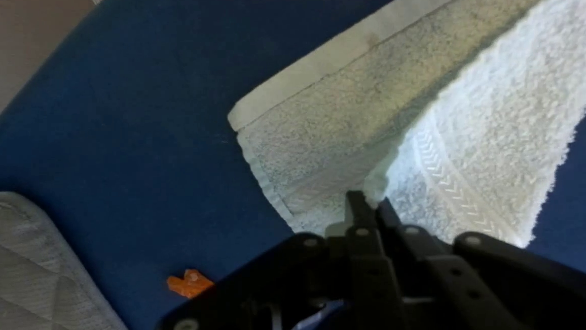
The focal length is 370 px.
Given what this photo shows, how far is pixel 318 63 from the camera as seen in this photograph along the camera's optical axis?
20.5cm

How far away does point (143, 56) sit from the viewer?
222 mm

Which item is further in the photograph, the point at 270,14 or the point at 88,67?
the point at 88,67

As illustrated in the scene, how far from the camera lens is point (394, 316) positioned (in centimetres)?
7.9

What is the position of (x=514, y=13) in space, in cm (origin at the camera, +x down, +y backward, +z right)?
(-7.4, -18.0, 10.8)

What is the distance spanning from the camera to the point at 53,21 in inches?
39.22

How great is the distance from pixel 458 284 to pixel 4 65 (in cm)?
118.8

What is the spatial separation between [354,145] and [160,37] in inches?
5.01

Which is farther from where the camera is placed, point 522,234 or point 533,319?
point 522,234

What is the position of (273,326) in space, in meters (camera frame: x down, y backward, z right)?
(0.045, -0.104, -0.005)

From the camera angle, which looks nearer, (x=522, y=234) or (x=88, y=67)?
(x=522, y=234)

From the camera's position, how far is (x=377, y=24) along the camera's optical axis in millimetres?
194

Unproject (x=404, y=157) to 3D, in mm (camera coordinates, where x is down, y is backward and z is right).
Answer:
(-4, -188, 57)

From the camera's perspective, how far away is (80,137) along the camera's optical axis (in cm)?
24.9

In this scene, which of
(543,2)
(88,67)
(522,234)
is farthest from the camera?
(88,67)

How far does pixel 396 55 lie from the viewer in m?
0.196

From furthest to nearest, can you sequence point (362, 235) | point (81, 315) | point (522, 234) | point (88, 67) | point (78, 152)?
point (81, 315)
point (78, 152)
point (88, 67)
point (522, 234)
point (362, 235)

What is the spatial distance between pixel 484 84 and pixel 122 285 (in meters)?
0.282

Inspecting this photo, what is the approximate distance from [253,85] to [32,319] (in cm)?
26.4

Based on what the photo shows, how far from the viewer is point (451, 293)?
0.089 metres

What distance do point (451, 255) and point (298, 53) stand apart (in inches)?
5.50

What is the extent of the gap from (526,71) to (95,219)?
286mm

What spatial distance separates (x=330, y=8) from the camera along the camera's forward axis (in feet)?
0.642
